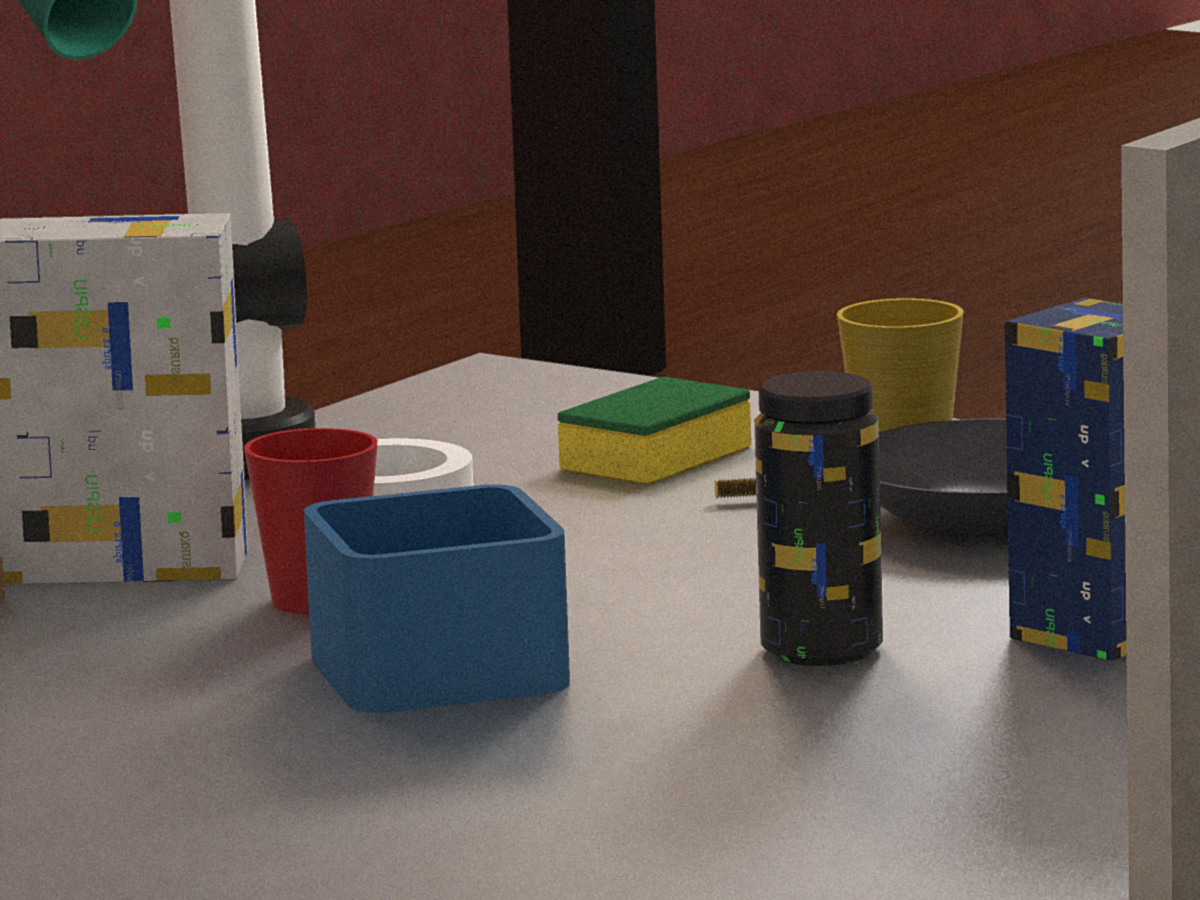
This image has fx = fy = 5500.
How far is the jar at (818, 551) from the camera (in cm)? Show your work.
Real span ~ 15.9 cm
Edge pixels: (815, 371), (821, 665)
Span in pixels = sqrt((821 - 815)**2 + (665 - 371)**2) = 294 px
Distance = focal length * real span / span in pixels = 5500 * 15.9 / 294 = 297.4 cm
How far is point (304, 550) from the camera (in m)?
3.098
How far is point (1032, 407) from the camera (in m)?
2.973
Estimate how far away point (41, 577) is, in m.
3.191
